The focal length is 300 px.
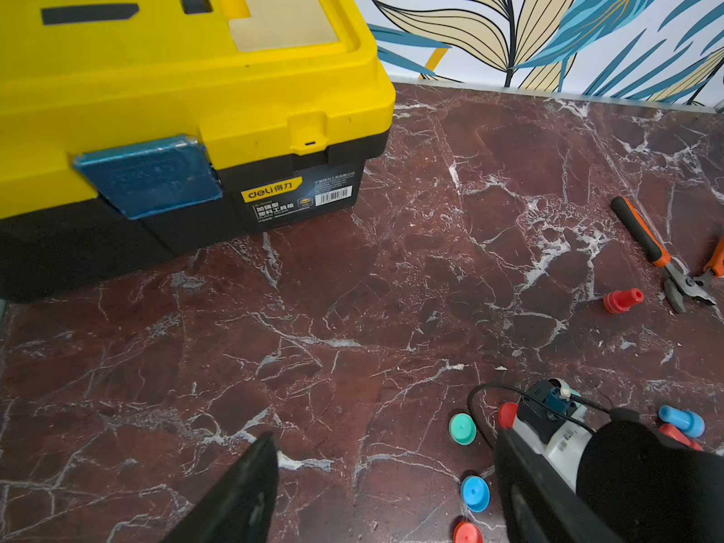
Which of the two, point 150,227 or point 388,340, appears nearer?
point 150,227

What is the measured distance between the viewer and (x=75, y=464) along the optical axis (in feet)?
0.871

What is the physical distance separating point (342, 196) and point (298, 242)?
0.071 meters

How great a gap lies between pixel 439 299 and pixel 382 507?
0.652ft

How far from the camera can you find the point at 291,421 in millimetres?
291

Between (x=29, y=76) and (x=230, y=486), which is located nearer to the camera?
(x=230, y=486)

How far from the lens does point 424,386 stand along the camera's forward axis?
12.40 inches

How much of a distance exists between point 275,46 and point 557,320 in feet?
1.282

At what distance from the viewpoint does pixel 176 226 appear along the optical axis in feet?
0.924

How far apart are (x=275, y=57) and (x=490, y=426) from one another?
35.7cm

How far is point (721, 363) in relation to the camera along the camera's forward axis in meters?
0.367

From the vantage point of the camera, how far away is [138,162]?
0.646 feet

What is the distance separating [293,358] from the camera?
1.021 feet

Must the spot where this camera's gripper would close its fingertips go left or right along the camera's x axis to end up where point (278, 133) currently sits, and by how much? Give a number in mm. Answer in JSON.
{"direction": "left", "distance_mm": 66}

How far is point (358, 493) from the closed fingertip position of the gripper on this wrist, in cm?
22.8

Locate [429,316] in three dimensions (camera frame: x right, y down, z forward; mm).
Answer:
(78, 48, 342)

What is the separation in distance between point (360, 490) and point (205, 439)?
5.66 inches

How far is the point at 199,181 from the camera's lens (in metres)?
0.225

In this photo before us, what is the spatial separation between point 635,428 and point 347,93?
0.257 metres

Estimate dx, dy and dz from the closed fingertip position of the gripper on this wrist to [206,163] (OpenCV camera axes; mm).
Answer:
(-112, -119, 121)

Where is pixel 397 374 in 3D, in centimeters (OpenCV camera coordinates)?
(3.8, 10.1, 31.6)

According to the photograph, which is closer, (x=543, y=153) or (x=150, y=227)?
(x=150, y=227)

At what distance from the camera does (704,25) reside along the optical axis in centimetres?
45.5

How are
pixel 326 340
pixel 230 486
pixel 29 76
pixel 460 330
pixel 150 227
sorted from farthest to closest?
pixel 460 330 > pixel 326 340 > pixel 150 227 > pixel 29 76 > pixel 230 486

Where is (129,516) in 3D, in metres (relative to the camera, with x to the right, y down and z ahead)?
(-0.182, 0.181, 0.257)

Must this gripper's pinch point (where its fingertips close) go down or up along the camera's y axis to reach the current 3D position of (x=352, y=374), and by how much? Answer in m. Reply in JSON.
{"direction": "down", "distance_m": 0.048}

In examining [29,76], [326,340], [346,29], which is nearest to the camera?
[29,76]
